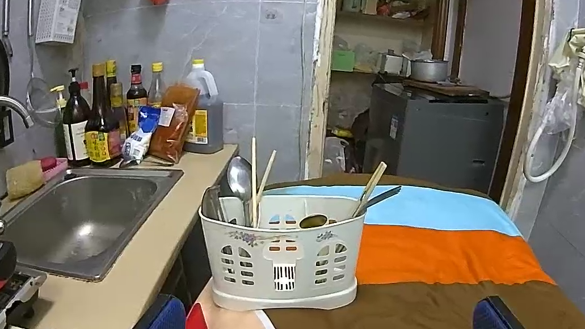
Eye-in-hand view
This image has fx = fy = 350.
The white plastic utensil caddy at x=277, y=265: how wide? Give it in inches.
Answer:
About 7 inches across.
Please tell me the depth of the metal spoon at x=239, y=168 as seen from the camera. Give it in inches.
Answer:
It's roughly 17 inches from the lens.
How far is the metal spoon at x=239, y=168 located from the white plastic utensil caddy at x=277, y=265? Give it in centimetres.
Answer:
Estimated: 13 centimetres.
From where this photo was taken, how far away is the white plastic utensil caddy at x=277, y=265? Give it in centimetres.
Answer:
38 centimetres or so.
